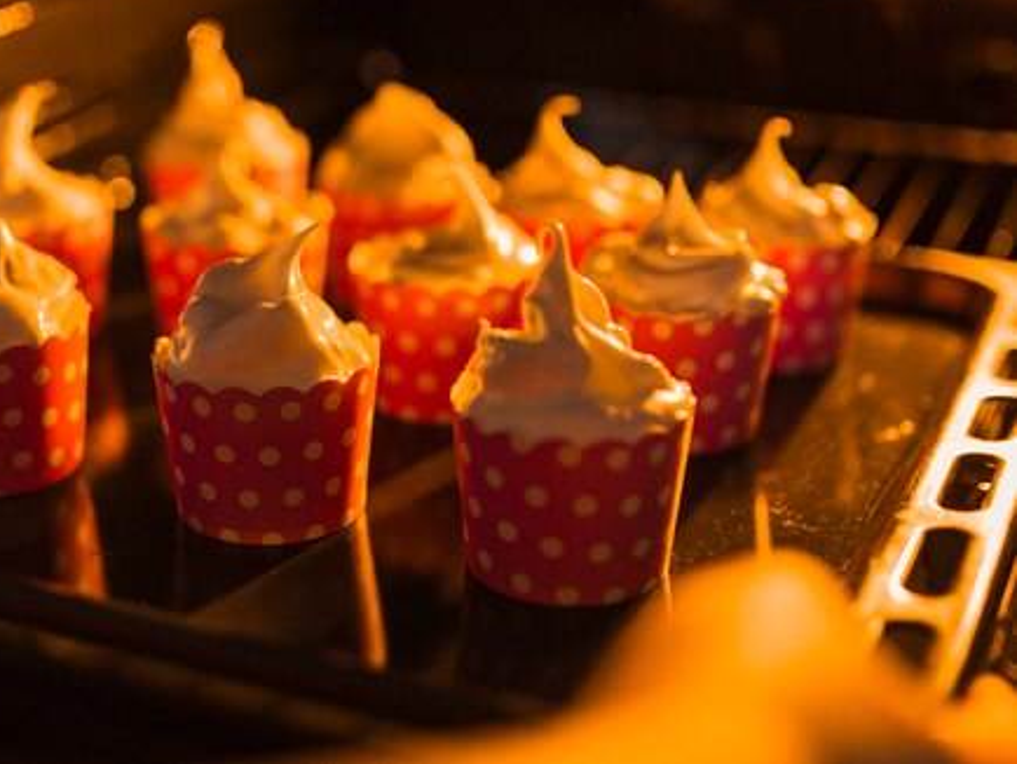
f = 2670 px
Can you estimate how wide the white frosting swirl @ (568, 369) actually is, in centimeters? 5.5 centimeters.
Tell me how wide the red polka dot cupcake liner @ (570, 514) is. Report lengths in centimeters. 5.3 centimeters.
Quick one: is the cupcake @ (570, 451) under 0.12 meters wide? Yes.
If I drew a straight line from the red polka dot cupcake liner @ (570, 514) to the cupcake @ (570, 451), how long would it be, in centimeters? 1.9 centimeters.
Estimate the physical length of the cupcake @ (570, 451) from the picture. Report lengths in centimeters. 9.4 centimeters.
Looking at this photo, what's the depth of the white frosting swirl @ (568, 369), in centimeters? 65.4 centimeters.
